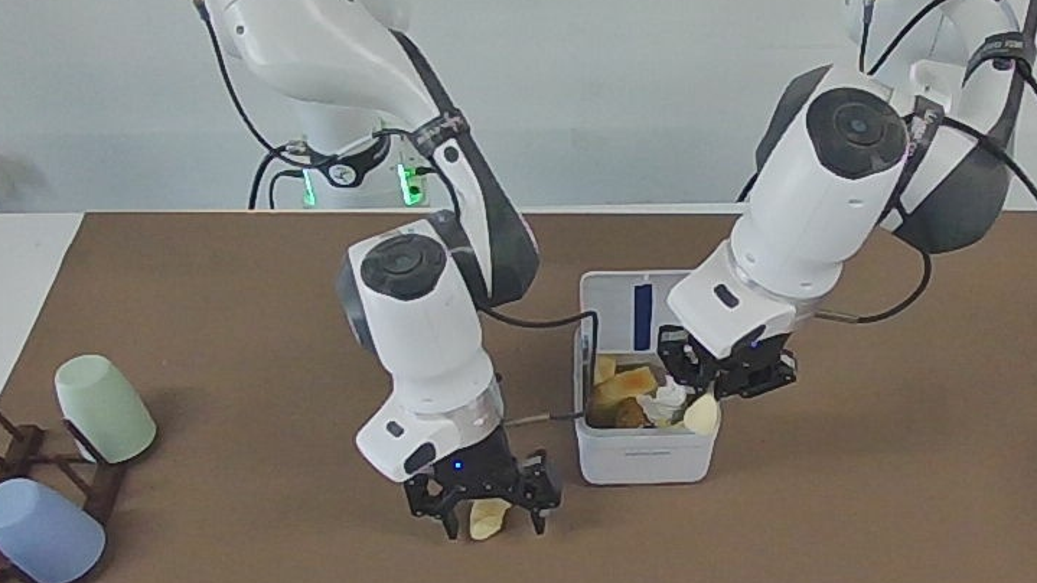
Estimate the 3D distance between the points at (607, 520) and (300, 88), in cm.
52.0
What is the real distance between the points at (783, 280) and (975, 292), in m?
0.630
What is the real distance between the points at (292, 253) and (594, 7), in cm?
82.7
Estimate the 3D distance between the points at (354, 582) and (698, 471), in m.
0.382
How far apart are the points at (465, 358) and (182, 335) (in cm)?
55.9
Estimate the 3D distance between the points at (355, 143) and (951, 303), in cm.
83.8
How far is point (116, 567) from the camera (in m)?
0.921
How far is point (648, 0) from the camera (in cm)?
167.7
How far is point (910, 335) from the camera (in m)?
1.120
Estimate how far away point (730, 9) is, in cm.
168.9
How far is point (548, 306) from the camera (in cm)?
114.4
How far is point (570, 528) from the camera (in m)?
0.960
